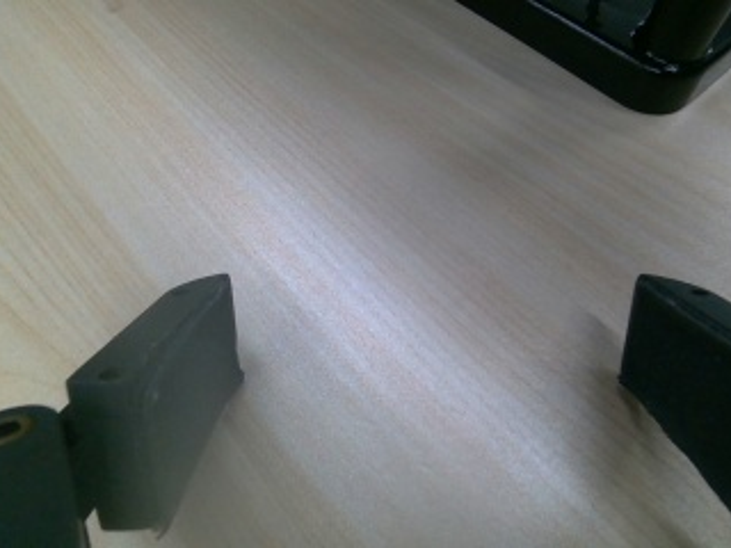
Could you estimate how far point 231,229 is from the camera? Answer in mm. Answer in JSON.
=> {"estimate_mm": 121}
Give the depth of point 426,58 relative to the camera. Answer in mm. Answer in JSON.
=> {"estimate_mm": 148}
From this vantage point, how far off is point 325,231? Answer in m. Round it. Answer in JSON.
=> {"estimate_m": 0.12}
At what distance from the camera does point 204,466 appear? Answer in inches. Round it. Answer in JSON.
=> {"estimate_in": 4}
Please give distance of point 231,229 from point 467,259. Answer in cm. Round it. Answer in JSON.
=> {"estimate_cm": 6}
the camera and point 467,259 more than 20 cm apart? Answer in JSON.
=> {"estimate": false}
